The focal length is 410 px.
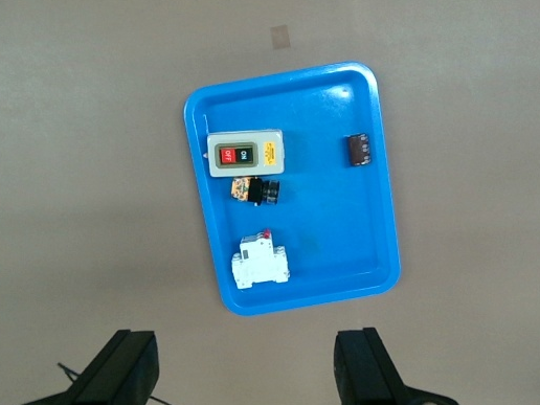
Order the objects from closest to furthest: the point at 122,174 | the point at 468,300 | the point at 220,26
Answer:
the point at 220,26 < the point at 122,174 < the point at 468,300

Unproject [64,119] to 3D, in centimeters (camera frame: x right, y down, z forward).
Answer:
(-29.5, -11.9, 57.8)

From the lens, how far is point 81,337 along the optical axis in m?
0.64

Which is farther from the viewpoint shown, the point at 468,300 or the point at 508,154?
the point at 468,300

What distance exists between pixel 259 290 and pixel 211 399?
0.685 ft

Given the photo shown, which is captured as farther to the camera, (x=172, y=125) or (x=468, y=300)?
(x=468, y=300)

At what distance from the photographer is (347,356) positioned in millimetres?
172

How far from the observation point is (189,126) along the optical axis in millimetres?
553

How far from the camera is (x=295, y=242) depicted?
613 mm

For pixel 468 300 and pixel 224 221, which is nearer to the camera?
pixel 224 221

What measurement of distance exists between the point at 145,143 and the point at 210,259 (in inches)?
7.68

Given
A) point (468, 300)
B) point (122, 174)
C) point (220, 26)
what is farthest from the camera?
point (468, 300)

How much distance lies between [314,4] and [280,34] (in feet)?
0.20

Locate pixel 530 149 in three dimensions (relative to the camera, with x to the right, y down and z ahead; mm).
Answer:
(381, -78, 587)

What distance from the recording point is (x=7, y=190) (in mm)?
598

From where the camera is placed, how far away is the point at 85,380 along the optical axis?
0.16 metres

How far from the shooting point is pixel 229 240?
0.60 m

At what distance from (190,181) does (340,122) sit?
0.23m

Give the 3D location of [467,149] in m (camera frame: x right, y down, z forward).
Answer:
(0.288, -0.078, 0.587)

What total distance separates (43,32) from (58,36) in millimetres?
20

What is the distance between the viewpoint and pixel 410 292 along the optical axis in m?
0.63

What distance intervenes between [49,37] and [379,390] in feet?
2.01

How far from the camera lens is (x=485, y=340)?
2.114 feet
